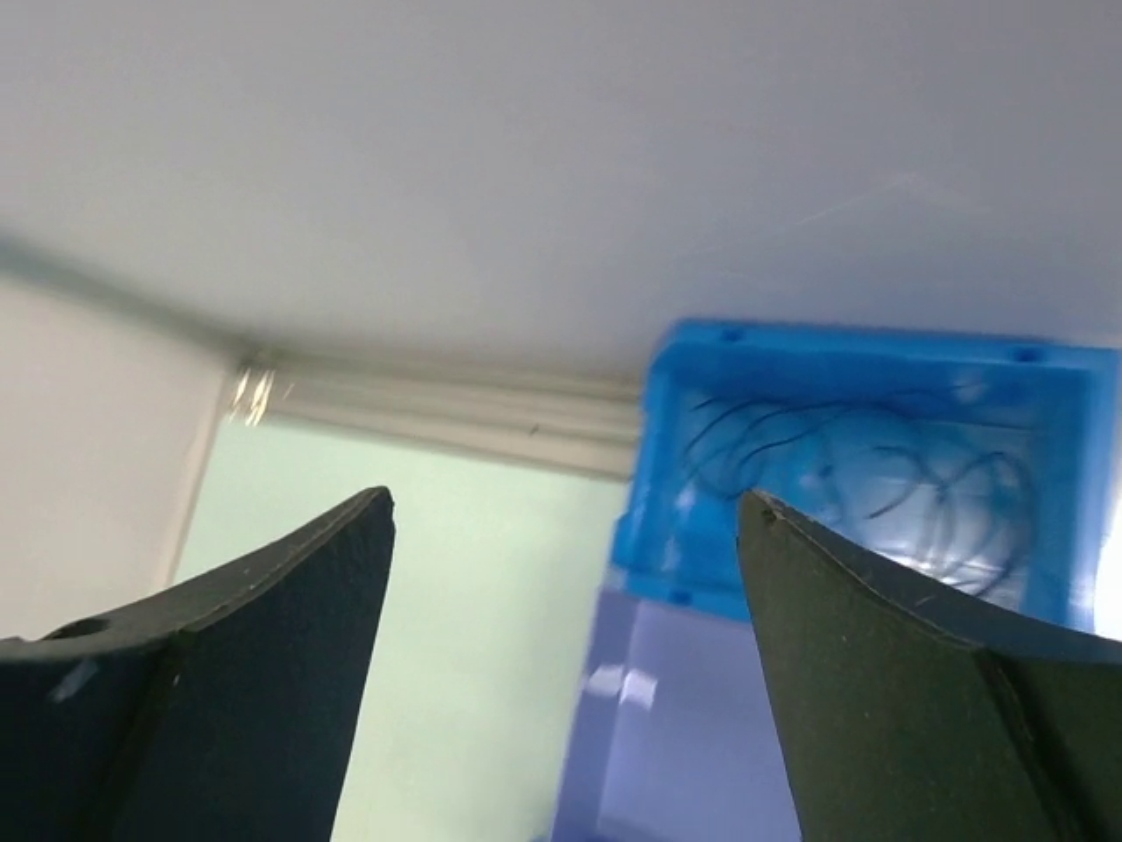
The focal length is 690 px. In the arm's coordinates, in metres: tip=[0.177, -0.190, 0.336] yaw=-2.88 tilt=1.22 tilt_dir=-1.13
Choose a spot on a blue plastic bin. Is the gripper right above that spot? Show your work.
Blue plastic bin: pixel (949, 451)
Spot straight below the gripper: (799, 584)
Error right in the image ≈ 0.092 m
Error up in the image ≈ 0.072 m
Image right, in the arm's axes = (cos(yaw), sin(yaw)) = (cos(-2.88), sin(-2.88)) = (-0.966, -0.259)
Image up, in the arm's axes = (-sin(yaw), cos(yaw)) = (0.259, -0.966)
Move = error right × image right + error up × image up = 0.092 × (-0.966, -0.259) + 0.072 × (0.259, -0.966) = (-0.070, -0.093) m
New position = tip + move = (0.177, -0.190) + (-0.070, -0.093) = (0.107, -0.283) m
Length of the move = √((-0.070)² + (-0.093)²) = 0.116 m
Lined up (within 0.02 m)? 0.116 ≥ 0.02, so no
